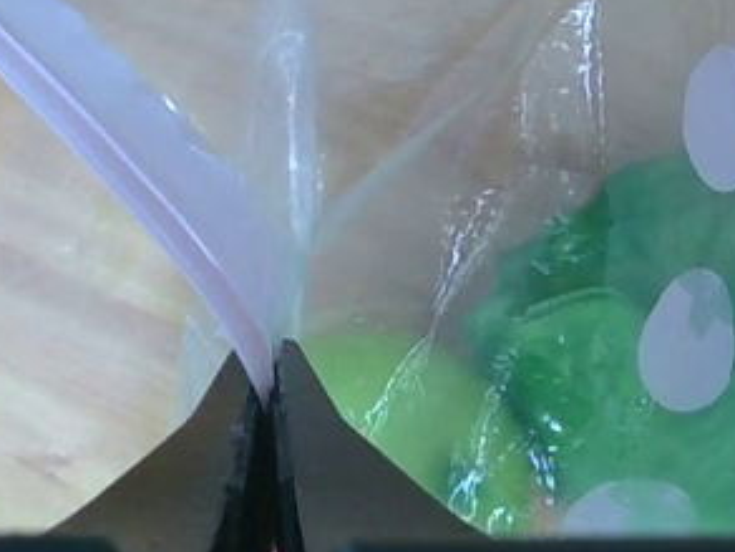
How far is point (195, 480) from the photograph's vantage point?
0.297 ft

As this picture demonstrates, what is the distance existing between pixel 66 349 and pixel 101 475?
0.048m

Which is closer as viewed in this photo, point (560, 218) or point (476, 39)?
point (560, 218)

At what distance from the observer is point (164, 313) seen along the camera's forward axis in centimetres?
33.7

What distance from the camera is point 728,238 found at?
273mm

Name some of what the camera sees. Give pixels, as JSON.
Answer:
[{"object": "round green fruit", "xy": [393, 399]}]

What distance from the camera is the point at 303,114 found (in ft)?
0.977

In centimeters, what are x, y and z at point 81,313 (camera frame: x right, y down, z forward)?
(-10.2, 1.3, 34.0)

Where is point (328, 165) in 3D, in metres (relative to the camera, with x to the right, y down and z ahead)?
(-0.012, -0.034, 0.294)

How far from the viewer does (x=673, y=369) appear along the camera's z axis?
0.857 feet

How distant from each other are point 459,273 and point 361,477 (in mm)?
183

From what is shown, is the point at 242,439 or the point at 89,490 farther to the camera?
the point at 89,490

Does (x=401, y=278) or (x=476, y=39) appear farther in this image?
(x=476, y=39)

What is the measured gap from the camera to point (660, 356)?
26.1 cm

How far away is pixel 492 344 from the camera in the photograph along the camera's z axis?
0.261 meters

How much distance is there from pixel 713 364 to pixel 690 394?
1.1 centimetres

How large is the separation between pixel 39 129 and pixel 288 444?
262 mm

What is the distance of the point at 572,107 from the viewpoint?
28.5cm
